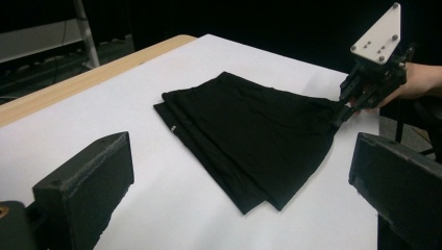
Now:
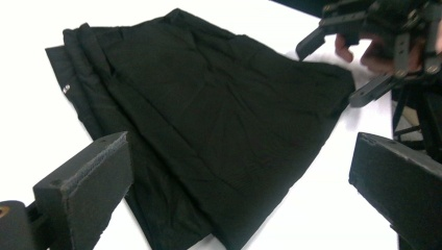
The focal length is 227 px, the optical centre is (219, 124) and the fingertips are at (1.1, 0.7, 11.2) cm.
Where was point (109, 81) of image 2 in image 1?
[199, 123]
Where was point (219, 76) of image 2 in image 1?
[258, 115]
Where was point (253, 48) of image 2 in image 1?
[278, 94]
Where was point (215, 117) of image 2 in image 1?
[260, 140]
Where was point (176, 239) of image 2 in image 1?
[250, 200]
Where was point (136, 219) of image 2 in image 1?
[225, 192]
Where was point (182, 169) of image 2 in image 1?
[247, 167]
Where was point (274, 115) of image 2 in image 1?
[295, 137]
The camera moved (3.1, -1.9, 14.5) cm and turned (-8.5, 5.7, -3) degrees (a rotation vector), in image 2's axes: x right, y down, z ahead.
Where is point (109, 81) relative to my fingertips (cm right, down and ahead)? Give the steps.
In image 1: (199, 123)
Lens distortion: small
Without the rotation = (199, 123) rotated by (8.5, -5.7, 3) degrees = (177, 87)
Shift in x = 177 - 109 = 68 px
Pixels from centre = 177 - 219 = -42 px
Depth = (focal length × move right - pixels from centre × move ahead) / shift = (227 × 3.1 - (-42) × 14.5) / 68 = (703.7 - (-609)) / 68 = 1312.7 / 68 = 19.3 cm
Right of the camera = (x - centre x) × depth / focal length = (109 - 219) × 19.3 / 227 = -9.4 cm
Down from the camera = (y - centre y) × depth / focal length = (81 - 124) × 19.3 / 227 = -3.7 cm
Offset = (right, down, depth) - fingertips = (-9.4, -3.7, 19.3) - (1.1, 0.7, 11.2) = (-10.5, -4.4, 8.1) cm
Would closing now pinch that exact spot? no
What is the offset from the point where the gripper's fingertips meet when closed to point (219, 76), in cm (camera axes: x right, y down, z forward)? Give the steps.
In image 1: (258, 115)
Lens distortion: small
Without the rotation = (258, 115) rotated by (8.5, -5.7, 3) degrees = (237, 83)
Shift in x = 237 - 219 = 18 px
Pixels from centre = 237 - 219 = 18 px
Depth = (focal length × move right - pixels from centre × move ahead) / shift = (227 × 3.1 - 18 × 14.5) / 18 = (703.7 - 261) / 18 = 442.7 / 18 = 24.6 cm
Right of the camera = (x - centre x) × depth / focal length = (219 - 219) × 24.6 / 227 = 0.0 cm
Down from the camera = (y - centre y) × depth / focal length = (76 - 124) × 24.6 / 227 = -5.2 cm
Offset = (right, down, depth) - fingertips = (0.0, -5.2, 24.6) - (1.1, 0.7, 11.2) = (-1.1, -5.9, 13.4) cm
Would closing now pinch that exact spot? no
